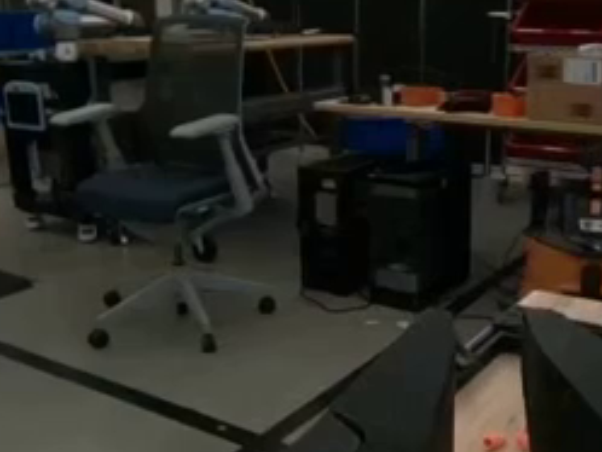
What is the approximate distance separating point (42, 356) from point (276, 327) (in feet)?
2.625

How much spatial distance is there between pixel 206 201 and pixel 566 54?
1402 mm

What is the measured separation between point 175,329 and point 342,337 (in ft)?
2.076

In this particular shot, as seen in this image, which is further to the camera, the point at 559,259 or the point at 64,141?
the point at 64,141

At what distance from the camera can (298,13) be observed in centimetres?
546.2

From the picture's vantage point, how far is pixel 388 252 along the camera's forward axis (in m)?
3.122

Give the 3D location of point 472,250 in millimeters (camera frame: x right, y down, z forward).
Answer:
(773, 108, 3447)

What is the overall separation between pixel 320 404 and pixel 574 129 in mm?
1272

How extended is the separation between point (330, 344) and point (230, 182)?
0.683m

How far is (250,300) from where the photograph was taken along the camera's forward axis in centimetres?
327.1

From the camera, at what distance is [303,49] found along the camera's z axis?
4.427 meters

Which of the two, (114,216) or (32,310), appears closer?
(114,216)

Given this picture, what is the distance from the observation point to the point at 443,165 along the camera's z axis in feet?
10.594

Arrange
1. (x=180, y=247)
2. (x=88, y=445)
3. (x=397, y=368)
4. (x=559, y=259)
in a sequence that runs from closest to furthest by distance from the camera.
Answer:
1. (x=397, y=368)
2. (x=88, y=445)
3. (x=559, y=259)
4. (x=180, y=247)

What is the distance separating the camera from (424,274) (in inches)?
119.13

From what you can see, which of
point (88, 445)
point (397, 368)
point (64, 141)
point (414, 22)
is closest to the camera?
point (397, 368)

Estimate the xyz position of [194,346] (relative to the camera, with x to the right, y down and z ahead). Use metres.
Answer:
(-0.363, 0.427, 2.881)

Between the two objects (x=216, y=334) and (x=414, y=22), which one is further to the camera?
(x=414, y=22)

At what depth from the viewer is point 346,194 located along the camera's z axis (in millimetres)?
3219

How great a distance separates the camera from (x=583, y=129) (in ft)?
8.523

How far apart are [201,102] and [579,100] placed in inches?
53.79

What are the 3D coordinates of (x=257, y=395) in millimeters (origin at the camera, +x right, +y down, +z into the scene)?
(-125, 522, 2483)

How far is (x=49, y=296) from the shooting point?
3.435 meters
